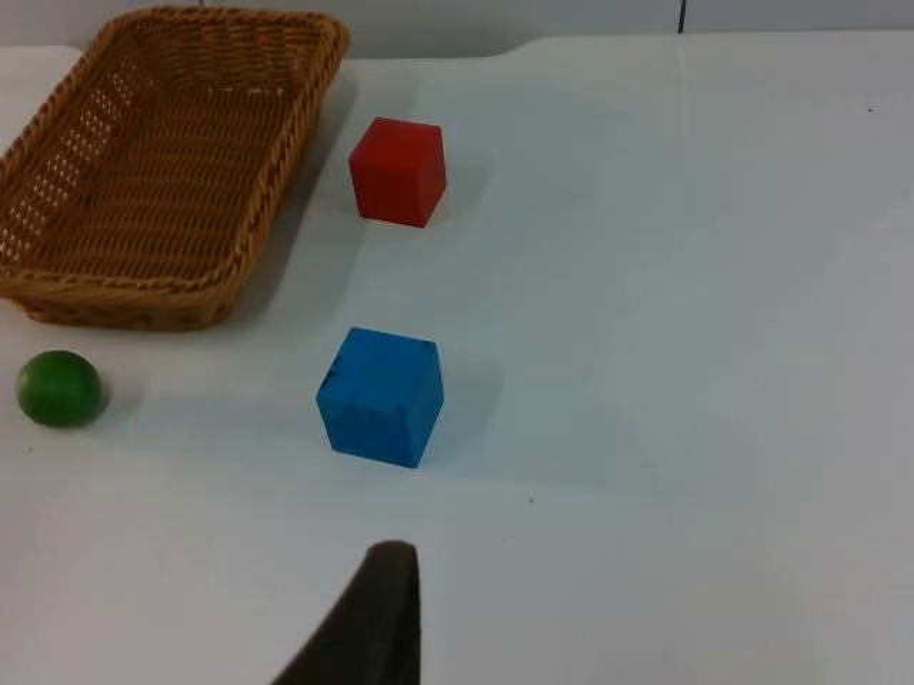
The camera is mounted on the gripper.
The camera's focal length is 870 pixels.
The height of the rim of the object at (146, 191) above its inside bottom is 5.1 centimetres.
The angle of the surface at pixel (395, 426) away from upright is 0°.
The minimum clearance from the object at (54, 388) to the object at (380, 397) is 13.5 centimetres.
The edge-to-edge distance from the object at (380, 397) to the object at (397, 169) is 13.6 centimetres.
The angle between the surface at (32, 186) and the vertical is 13°.
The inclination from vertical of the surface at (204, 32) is 7°.
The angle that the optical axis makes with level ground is 48°.
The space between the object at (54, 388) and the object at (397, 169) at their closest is 19.7 centimetres.
